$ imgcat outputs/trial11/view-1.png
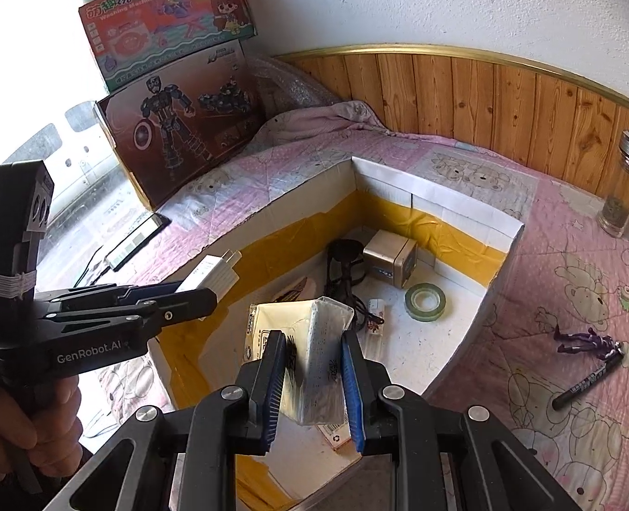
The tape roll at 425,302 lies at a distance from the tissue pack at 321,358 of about 0.23 m.
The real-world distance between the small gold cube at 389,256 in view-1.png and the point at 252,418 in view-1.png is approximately 0.26 m.
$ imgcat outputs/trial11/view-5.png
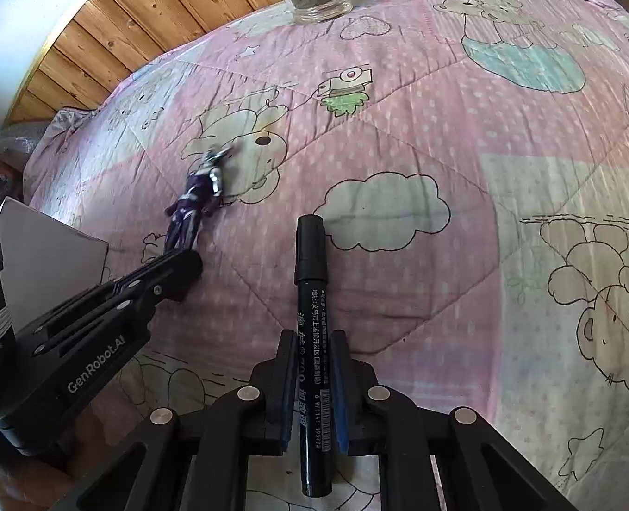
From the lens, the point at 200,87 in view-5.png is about 0.25 m away.
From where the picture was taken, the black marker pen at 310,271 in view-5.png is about 0.13 m away.
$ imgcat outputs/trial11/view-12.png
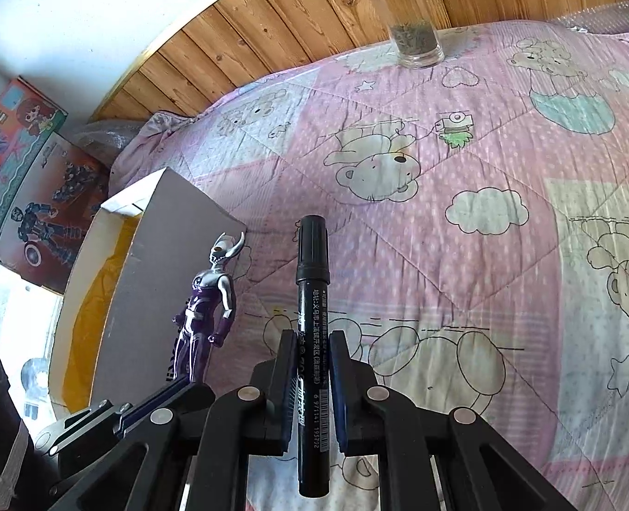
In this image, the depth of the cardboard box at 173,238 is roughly 0.23 m.
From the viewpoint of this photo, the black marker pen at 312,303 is 0.12 m away.
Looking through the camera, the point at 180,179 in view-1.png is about 0.67 m away.
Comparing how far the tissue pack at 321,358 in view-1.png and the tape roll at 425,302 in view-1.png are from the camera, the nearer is the tissue pack.
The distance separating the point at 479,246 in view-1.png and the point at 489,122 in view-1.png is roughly 0.40 m.
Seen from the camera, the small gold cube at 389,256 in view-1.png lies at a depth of 0.31 m.
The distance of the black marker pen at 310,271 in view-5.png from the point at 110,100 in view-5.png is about 0.62 m.
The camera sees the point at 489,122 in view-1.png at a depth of 0.48 m.
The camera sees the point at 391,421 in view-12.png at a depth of 0.06 m.
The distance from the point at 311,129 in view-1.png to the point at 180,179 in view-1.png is 0.36 m.
